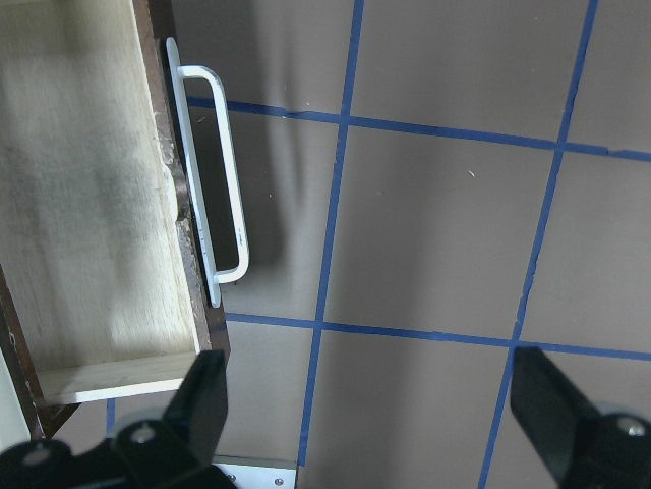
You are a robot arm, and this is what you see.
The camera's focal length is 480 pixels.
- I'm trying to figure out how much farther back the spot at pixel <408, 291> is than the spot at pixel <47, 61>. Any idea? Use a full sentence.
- Along the optical axis, the spot at pixel <408, 291> is offset behind the spot at pixel <47, 61> by 18.5 cm.
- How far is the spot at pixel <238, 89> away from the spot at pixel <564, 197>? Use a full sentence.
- The distance of the spot at pixel <238, 89> from the spot at pixel <564, 197> is about 37.6 cm.
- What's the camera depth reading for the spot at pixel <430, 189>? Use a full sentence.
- The spot at pixel <430, 189> sits 52.7 cm from the camera.
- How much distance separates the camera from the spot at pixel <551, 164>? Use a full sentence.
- From where the picture was taken, the spot at pixel <551, 164> is about 52.6 cm away.
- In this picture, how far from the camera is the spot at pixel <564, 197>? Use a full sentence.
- In this image, the depth of the spot at pixel <564, 197> is roughly 53.5 cm.
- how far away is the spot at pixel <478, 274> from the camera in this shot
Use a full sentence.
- Looking through the camera, the spot at pixel <478, 274> is about 55.4 cm away.
